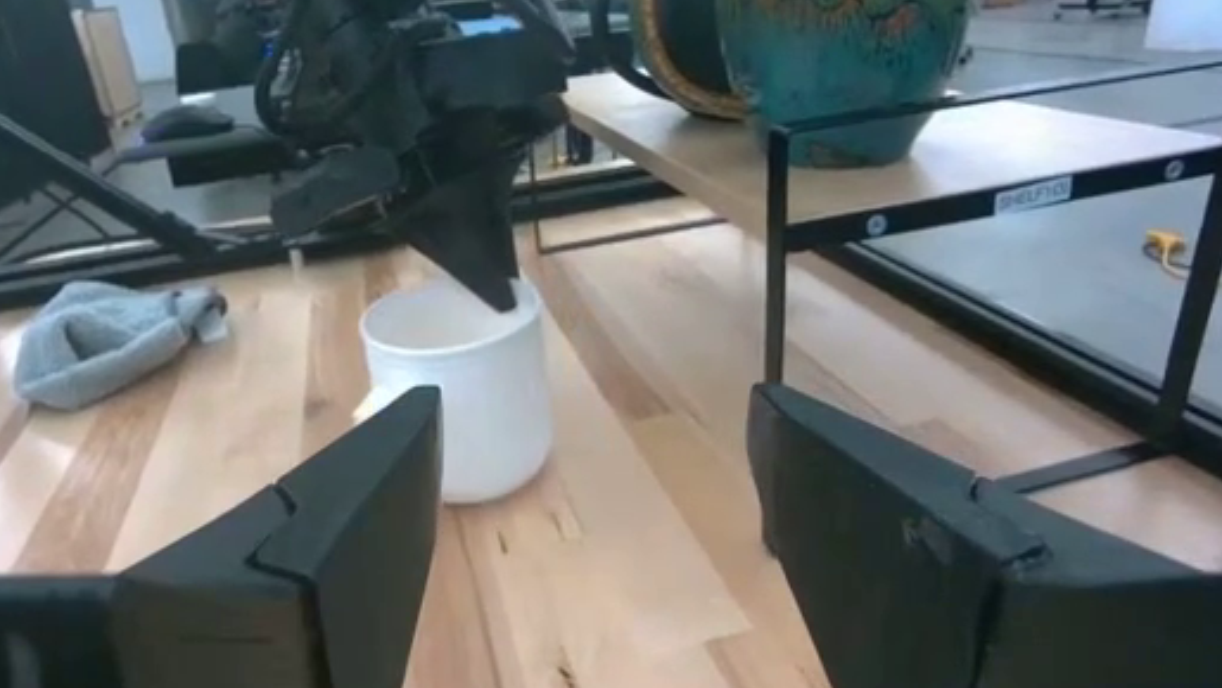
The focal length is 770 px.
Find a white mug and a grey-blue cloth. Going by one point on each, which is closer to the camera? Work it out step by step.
White mug: at (411, 323), depth ~ 37.9 cm
Grey-blue cloth: at (105, 333), depth ~ 52.8 cm
Compare the depths: 37.9 < 52.8
Closer: white mug
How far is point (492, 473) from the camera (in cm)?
36.4
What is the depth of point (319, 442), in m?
0.45
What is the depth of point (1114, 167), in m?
0.30
